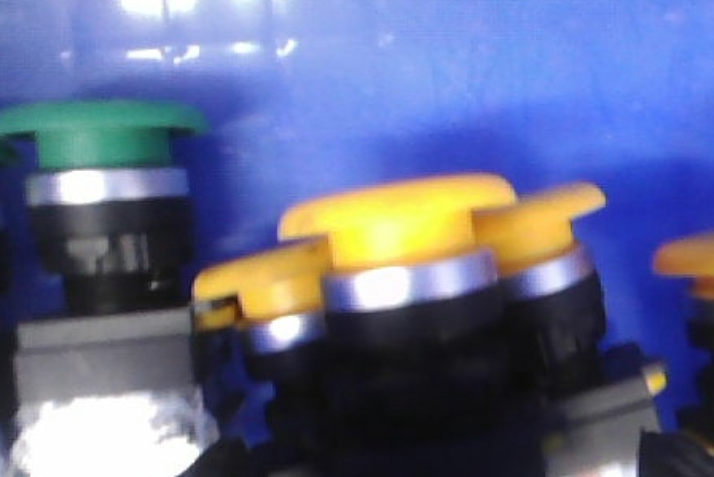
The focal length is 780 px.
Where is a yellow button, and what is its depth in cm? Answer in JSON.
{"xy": [528, 233], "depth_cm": 14.5}
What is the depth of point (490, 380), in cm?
12.2
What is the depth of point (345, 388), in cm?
12.5
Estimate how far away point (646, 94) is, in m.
0.171
